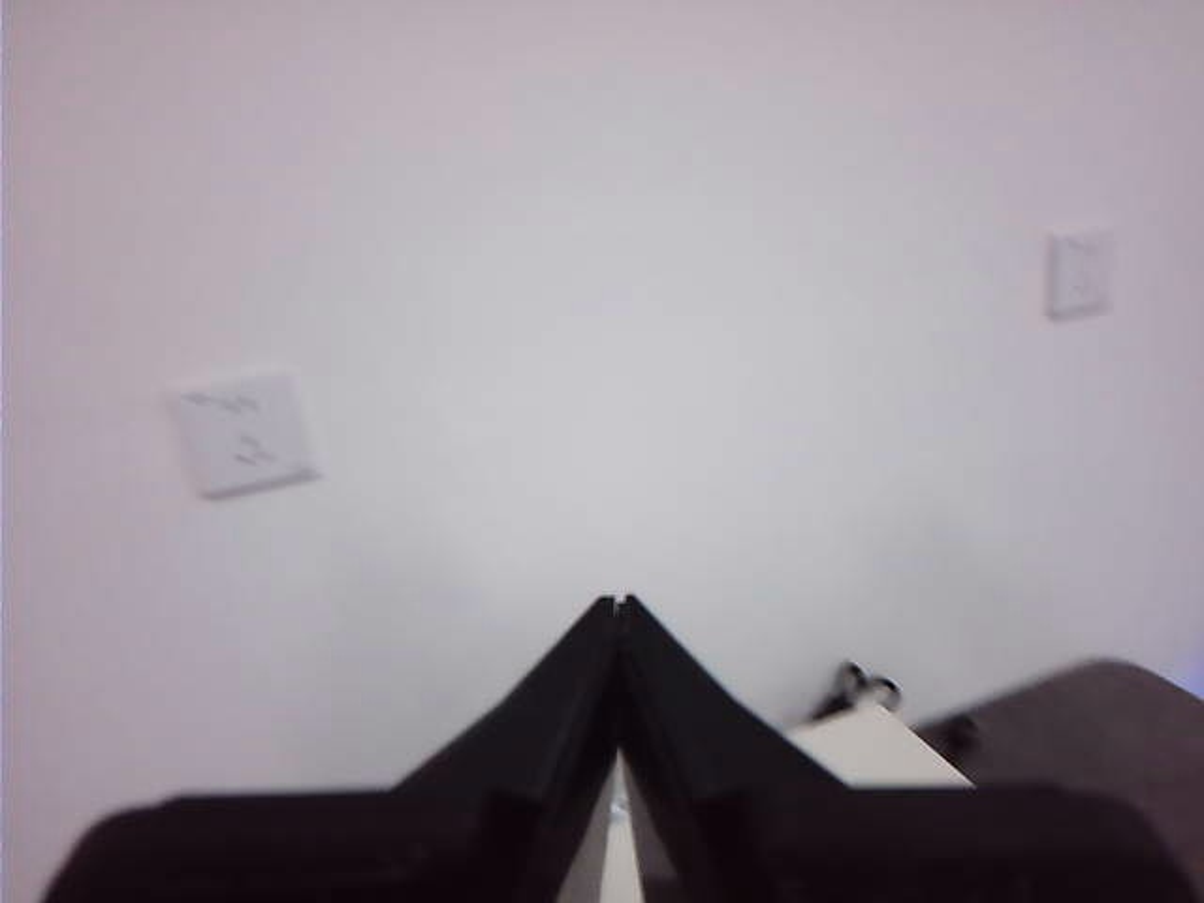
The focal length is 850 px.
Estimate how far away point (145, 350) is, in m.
0.649
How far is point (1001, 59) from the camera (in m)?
0.875
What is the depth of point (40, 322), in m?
0.620
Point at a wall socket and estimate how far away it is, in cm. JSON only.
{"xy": [239, 424], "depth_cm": 68.6}
